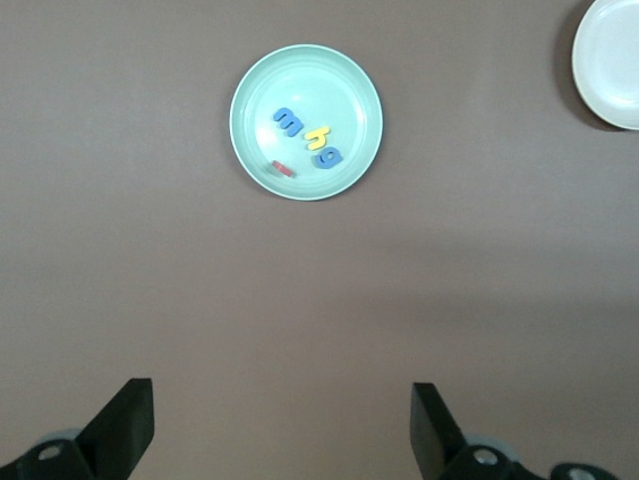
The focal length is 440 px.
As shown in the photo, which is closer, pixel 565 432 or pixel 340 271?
pixel 340 271

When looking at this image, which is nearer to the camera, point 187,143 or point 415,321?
point 187,143

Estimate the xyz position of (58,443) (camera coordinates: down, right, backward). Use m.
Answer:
(0.050, -0.064, -0.105)

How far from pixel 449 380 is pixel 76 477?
635 mm

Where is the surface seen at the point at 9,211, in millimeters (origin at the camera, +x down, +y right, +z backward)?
(-39, -427, -591)

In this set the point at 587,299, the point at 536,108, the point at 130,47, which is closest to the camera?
the point at 130,47

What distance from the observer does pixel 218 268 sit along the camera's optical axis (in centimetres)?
61.6

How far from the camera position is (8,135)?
1.897 ft

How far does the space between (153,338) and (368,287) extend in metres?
0.317

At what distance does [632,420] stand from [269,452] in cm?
55.9

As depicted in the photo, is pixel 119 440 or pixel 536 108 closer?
pixel 119 440

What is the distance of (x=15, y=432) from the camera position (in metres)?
0.632

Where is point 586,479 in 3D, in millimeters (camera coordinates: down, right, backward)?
(52, 58, -96)

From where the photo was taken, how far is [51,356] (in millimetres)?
621

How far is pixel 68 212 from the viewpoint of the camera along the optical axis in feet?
1.954

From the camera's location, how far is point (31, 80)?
571mm

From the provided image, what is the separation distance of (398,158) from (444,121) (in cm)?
8.1

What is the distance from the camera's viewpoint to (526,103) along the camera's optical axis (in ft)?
1.997

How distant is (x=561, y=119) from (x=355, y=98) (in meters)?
0.292

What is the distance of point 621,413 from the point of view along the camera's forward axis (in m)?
0.679

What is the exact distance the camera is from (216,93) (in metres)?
0.586

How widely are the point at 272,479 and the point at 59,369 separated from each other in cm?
35.4

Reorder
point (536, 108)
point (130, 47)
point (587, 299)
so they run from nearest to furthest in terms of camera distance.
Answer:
point (130, 47)
point (536, 108)
point (587, 299)
